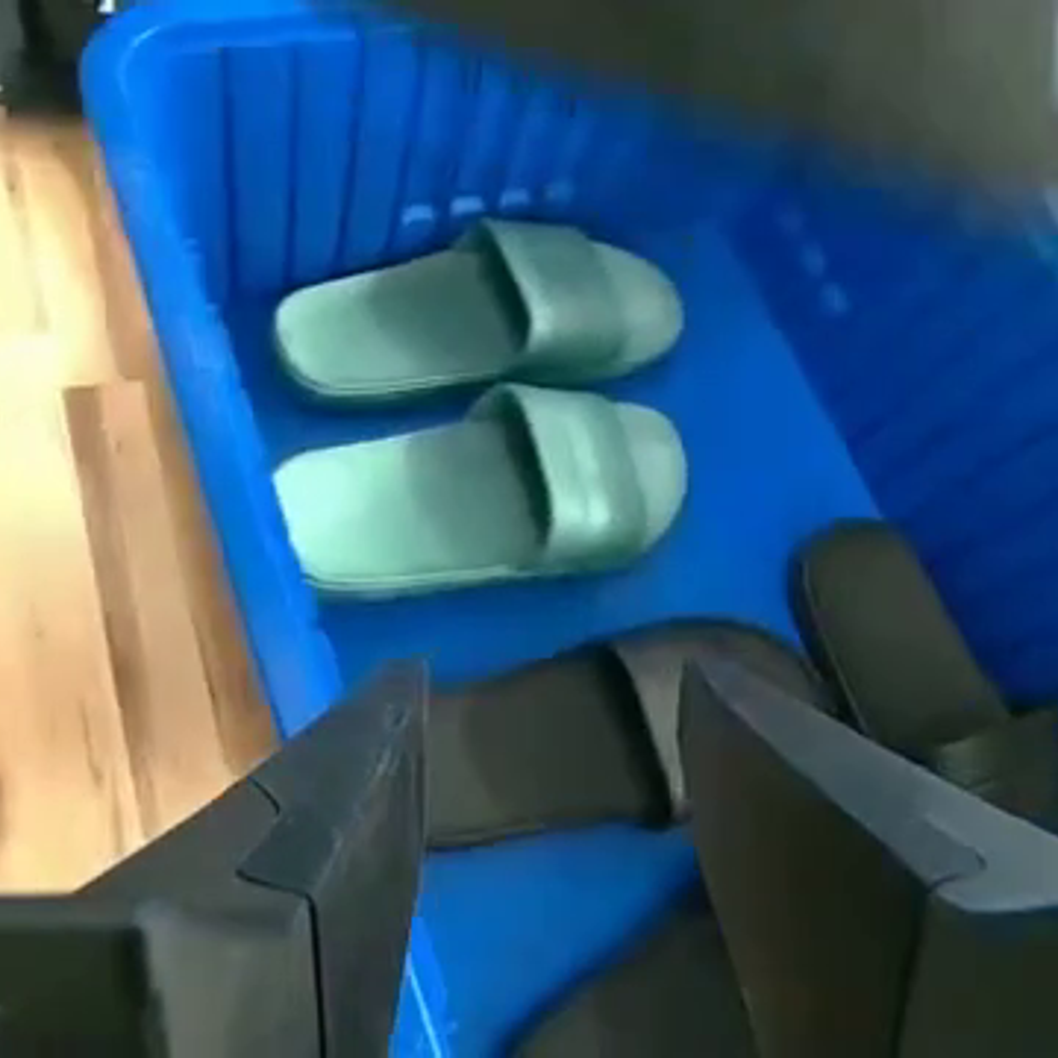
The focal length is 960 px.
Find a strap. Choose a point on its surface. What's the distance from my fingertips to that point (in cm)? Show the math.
Where the fingertips would meet: pixel (567, 694), depth: about 10.9 cm
Strap: pixel (548, 254), depth: about 56.6 cm
Forward = object depth - fingertip depth = 56.6 - 10.9 = 45.7 cm
Right of the fingertips: about 3.3 cm
Down from the fingertips: about -18.3 cm
Total distance = sqrt(forward^2 + right^2 + down^2) = sqrt(45.7^2 + 3.3^2 + (-18.3)^2) = 49.3 cm
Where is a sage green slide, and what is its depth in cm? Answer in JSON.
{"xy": [533, 489], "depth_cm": 52.1}
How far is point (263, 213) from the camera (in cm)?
50.7
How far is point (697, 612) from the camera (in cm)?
55.7
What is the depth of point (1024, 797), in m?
0.494
